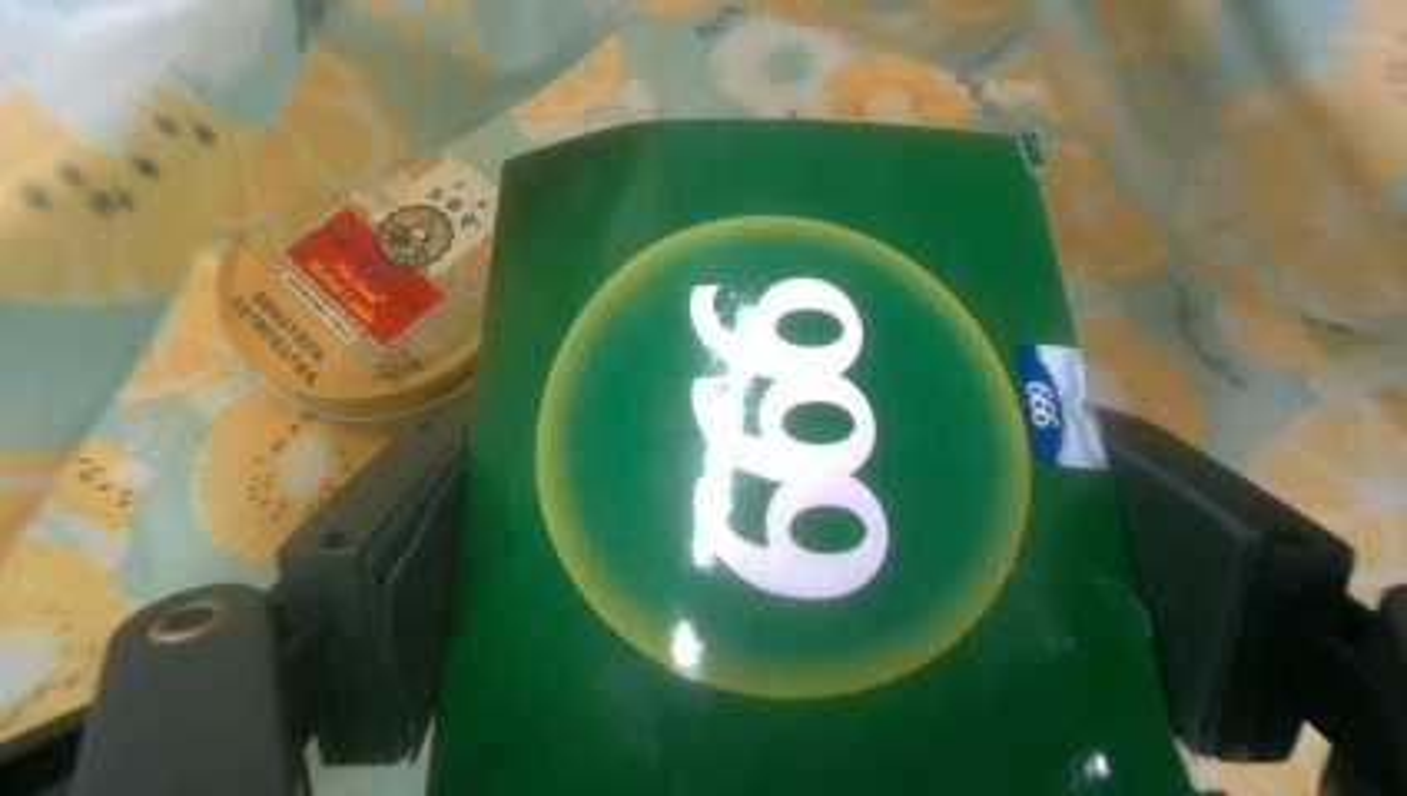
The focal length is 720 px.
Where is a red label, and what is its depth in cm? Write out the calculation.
Position in the image: (383, 290)
Endpoints: (336, 303), (383, 256)
Apparent size = √((383 - 336)² + (303 - 256)²) = 66 px
Actual size ≈ 1.7 cm
Distance from the camera = focal length · actual size / apparent size = 720 · 1.7 / 66 = 18.5 cm
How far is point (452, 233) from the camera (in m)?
0.190
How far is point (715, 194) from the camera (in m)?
0.078
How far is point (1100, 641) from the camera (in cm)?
6.5
